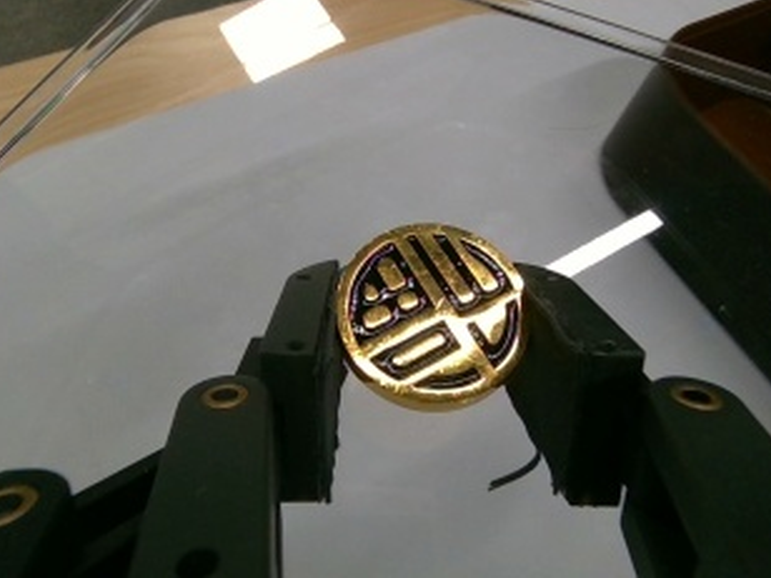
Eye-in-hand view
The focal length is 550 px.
Operator: is the gold emblem knob thinner than 2 centimetres across
Yes or no?
Robot: no
Operator: Find the distance between the gold emblem knob and the camera.
Robot: approximately 9.2 centimetres
